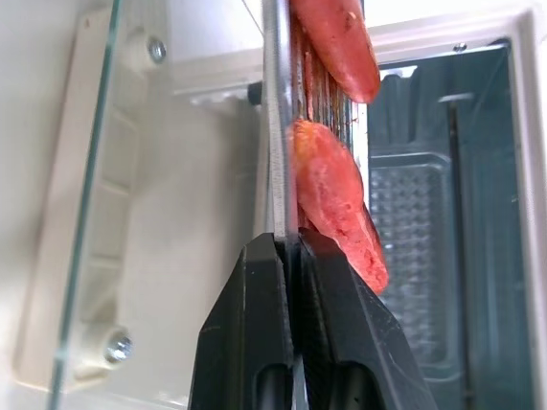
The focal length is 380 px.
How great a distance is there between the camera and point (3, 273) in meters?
0.130

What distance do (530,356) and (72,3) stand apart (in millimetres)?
288

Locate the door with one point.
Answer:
(83, 171)

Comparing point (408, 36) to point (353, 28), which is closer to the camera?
point (353, 28)

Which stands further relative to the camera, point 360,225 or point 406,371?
point 360,225

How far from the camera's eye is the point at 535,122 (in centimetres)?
21.3

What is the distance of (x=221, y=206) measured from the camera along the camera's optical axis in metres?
0.302

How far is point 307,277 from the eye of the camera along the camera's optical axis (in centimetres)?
7.4

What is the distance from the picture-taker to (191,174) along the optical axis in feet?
0.862

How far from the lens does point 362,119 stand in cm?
19.1

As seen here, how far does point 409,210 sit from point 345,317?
31.8 cm

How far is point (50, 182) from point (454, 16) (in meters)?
0.254

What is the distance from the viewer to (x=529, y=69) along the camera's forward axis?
219 mm

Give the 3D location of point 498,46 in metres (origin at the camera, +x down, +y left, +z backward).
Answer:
(-0.097, -0.138, -0.235)

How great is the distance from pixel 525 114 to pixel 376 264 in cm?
15.6

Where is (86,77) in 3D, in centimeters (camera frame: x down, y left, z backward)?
(-5.6, 8.2, -16.3)

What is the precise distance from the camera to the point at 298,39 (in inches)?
4.70
